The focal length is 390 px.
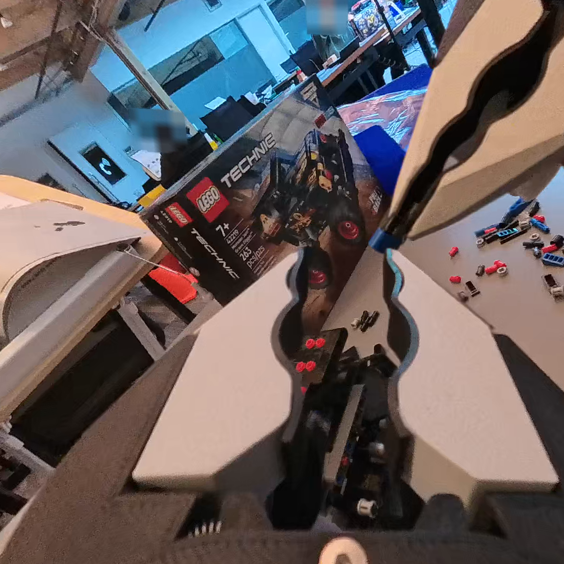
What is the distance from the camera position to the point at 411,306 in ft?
0.32

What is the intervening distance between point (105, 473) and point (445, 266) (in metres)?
0.34

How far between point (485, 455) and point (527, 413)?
14mm

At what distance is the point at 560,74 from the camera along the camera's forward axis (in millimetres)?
121

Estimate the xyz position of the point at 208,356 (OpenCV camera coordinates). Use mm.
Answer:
(-16, 17, 91)

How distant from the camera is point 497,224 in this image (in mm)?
337

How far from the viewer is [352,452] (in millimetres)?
217

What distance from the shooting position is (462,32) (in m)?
0.15

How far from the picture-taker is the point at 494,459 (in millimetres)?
59

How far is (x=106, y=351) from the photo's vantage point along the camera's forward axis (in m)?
1.41

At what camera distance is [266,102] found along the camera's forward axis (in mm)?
4819

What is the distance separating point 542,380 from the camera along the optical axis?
72 mm

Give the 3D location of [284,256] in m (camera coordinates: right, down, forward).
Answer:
(0.006, -0.025, 0.395)

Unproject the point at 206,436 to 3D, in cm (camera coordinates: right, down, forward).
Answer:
(-1.3, 2.8, 7.2)
